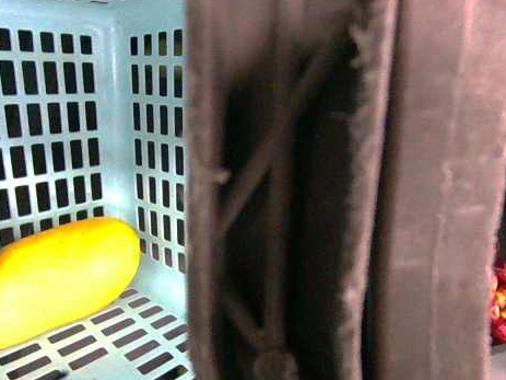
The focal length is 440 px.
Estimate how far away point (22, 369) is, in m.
0.25
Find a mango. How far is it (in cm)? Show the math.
Pixel: (57, 276)
Endpoints: (30, 237), (64, 323)
Size in pixels = sqrt((64 - 30)^2 + (323 - 237)^2) = 92 px
Real size ≈ 6.0 cm
Distance = focal length * real size / size in pixels = 440 * 6.0 / 92 = 28.7 cm
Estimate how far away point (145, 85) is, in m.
0.30
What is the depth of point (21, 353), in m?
0.27
